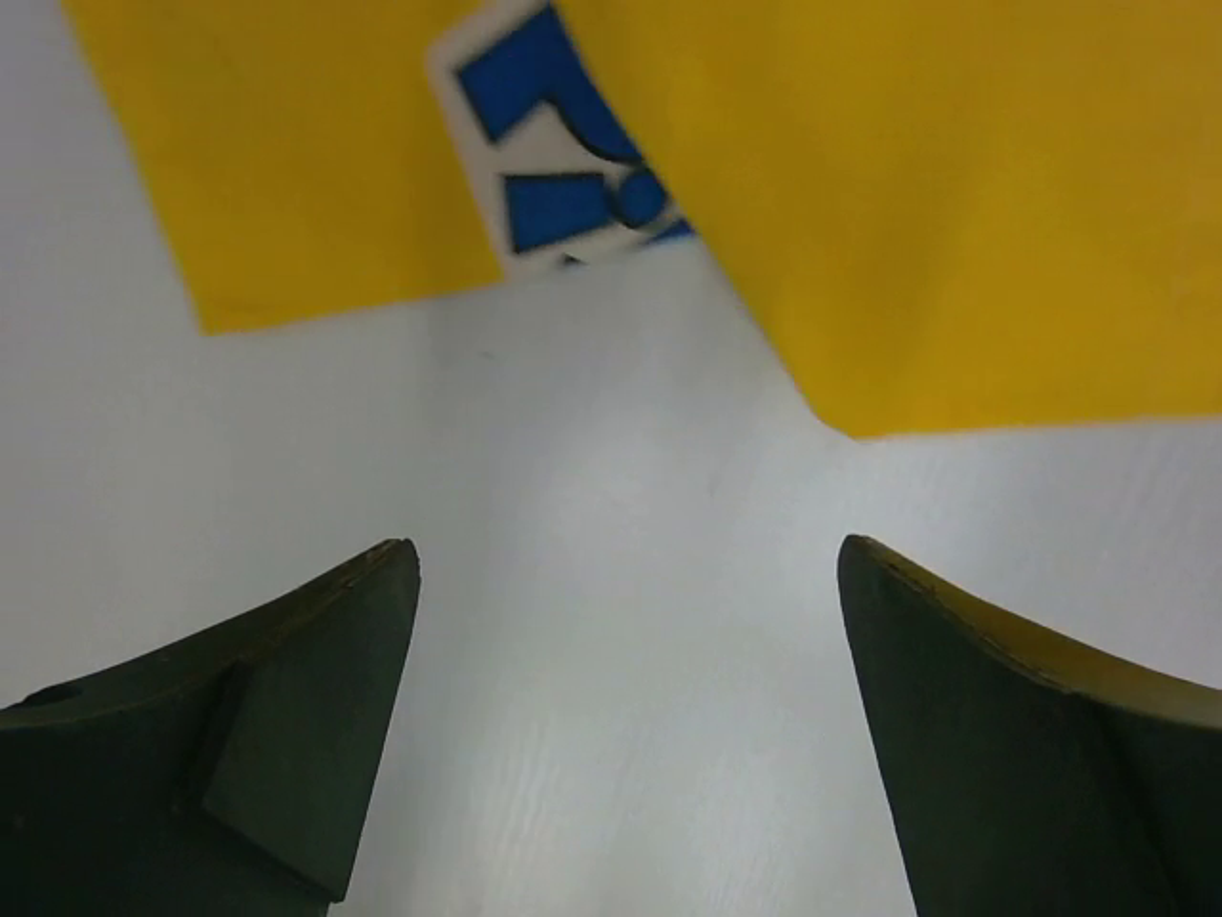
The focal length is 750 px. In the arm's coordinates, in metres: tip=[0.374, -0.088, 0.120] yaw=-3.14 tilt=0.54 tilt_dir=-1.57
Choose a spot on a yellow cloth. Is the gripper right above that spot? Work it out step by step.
Yellow cloth: at (957, 199)
Where the gripper would land: (628, 417)
Gap right in the image ≈ 0.096 m
Gap up in the image ≈ 0.067 m
Image right, in the arm's axes = (cos(yaw), sin(yaw)) = (cos(-3.14), sin(-3.14)) = (-1.000, -0.002)
Image up, in the arm's axes = (-sin(yaw), cos(yaw)) = (0.002, -1.000)
Move = gap right * image right + gap up * image up = 0.096 * (-1.000, -0.002) + 0.067 * (0.002, -1.000) = (-0.096, -0.067) m
New position = tip + move = (0.374, -0.088) + (-0.096, -0.067) = (0.278, -0.155) m
Length of the move = sqrt((-0.096)^2 + (-0.067)^2) = 0.117 m
Lined up (within 0.02 m)? 0.117 >= 0.02, so no
